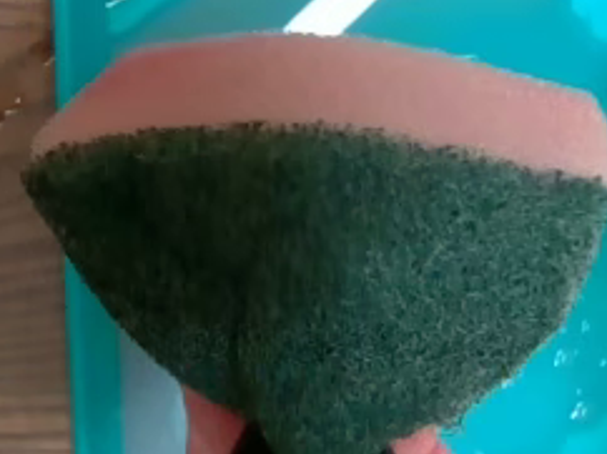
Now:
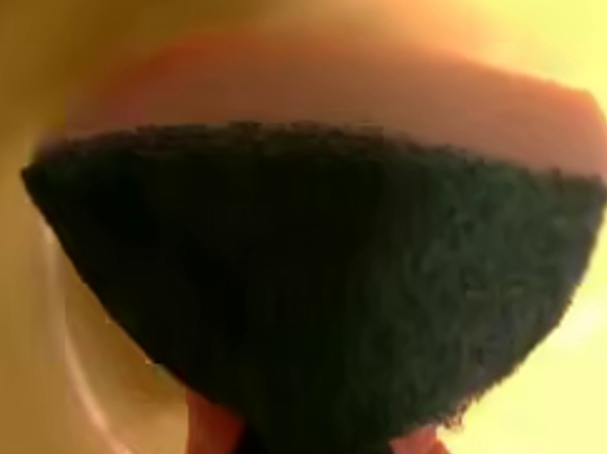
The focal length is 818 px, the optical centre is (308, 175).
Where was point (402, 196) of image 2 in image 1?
moved
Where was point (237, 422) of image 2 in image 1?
on the gripper
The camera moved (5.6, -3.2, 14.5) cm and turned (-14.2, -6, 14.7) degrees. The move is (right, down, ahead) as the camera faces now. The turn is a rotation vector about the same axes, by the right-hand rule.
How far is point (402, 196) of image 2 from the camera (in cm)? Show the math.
In image 1: it moved, so can't triangulate
Depth by eye: about 7.0 cm
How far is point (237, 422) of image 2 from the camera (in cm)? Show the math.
In image 1: it moves with the camera, so can't triangulate
Depth by eye: about 8.4 cm
